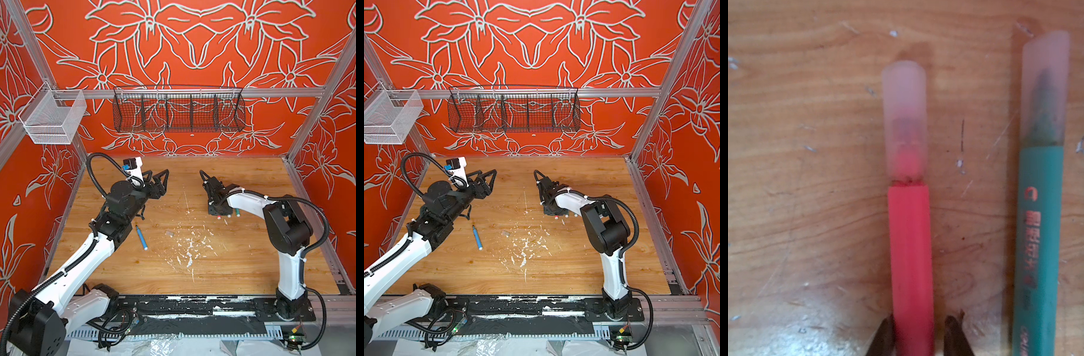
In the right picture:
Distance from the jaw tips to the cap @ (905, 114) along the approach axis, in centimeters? I'd say 3.0 cm.
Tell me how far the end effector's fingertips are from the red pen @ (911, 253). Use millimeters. The gap is 34 mm.
